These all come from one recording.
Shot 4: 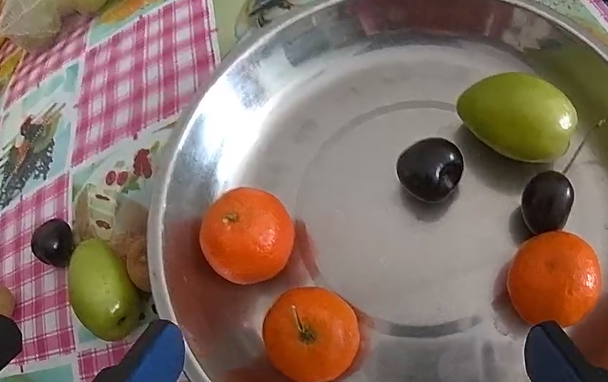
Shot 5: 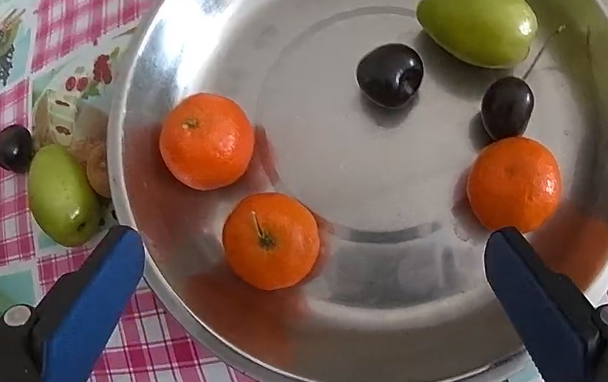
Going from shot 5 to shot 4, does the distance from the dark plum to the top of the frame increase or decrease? increase
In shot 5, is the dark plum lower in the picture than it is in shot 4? no
